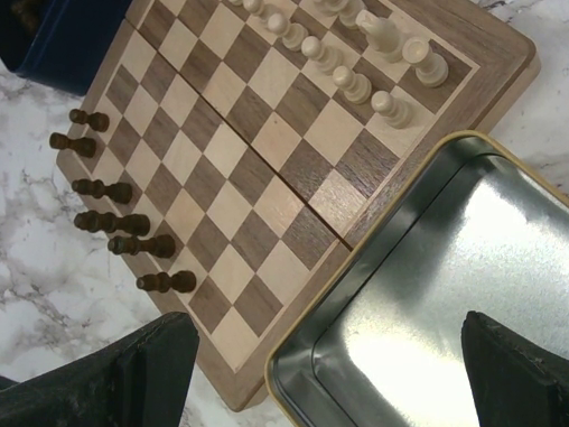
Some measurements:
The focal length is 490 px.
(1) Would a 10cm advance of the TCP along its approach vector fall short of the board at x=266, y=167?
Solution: yes
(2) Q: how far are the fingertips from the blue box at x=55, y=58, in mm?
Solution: 397mm
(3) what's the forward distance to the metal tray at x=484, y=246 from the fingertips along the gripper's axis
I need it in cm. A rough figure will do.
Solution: 10cm
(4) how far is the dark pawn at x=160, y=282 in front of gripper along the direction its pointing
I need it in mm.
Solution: 117mm
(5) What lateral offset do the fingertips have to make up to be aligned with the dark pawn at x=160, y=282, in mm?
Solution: 117mm left
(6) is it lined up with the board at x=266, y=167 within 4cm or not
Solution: no
